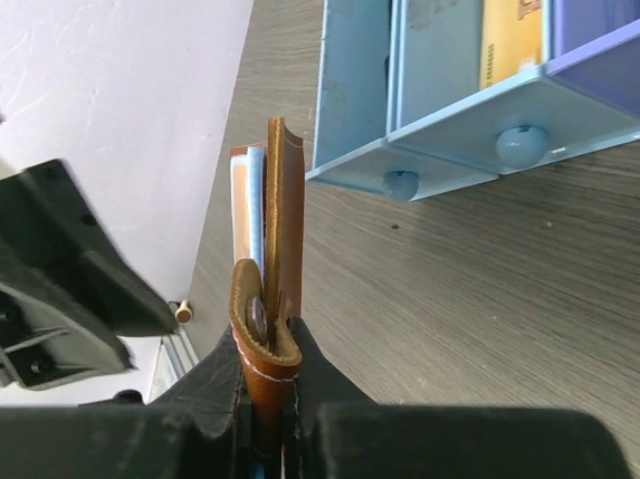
if the hand moves 6.6cm straight ahead, does it still fall short of the single orange card at (513, 38)
Yes or no?
Yes
Relative to the gripper, how far over to the left or right is the single orange card at (513, 38)? Measure in cm. A rough figure will do.
11cm to the right to line up with the single orange card at (513, 38).
